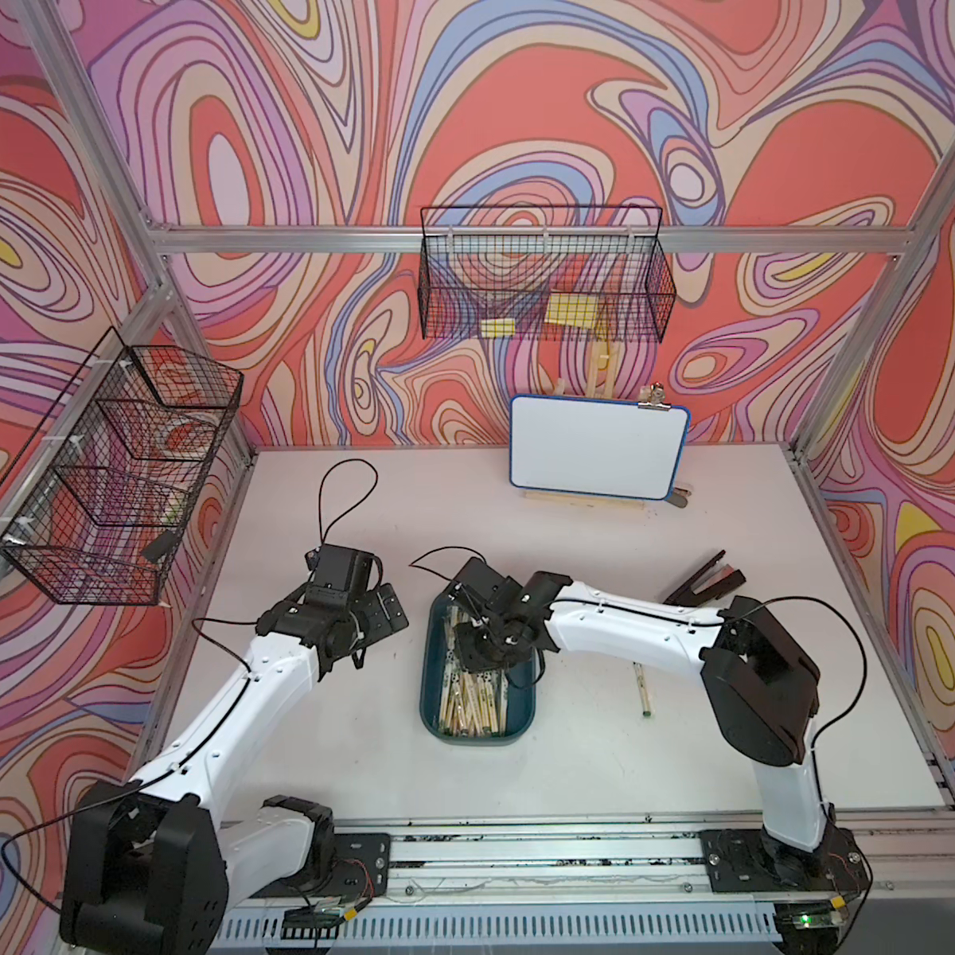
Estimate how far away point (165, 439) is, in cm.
87.6
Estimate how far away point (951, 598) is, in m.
0.854
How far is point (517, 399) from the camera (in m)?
0.976
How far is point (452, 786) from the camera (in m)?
0.834
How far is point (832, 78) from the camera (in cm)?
77.4
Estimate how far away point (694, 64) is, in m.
0.770
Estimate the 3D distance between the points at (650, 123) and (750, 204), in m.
0.205
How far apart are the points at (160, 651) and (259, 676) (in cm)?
57.9
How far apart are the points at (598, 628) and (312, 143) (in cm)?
77.5
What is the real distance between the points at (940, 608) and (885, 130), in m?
0.692
